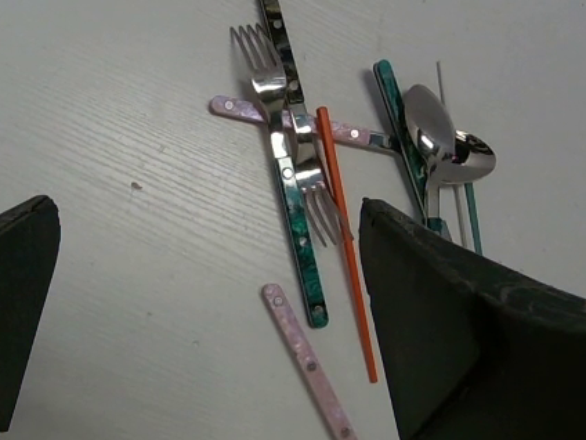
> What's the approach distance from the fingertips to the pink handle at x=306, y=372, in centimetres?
2.6cm along the approach axis.
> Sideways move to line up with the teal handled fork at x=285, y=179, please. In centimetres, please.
Roughly 4.4cm right.
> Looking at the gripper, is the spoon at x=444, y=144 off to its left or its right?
My answer: right.
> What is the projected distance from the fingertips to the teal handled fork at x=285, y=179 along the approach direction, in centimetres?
Around 13.0cm forward.
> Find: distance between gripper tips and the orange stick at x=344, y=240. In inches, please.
Distance is 9.4in.
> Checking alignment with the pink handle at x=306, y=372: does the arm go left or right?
Right, I think.
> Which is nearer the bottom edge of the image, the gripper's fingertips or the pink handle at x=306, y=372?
The pink handle at x=306, y=372 is nearer the bottom of the image than the gripper's fingertips.
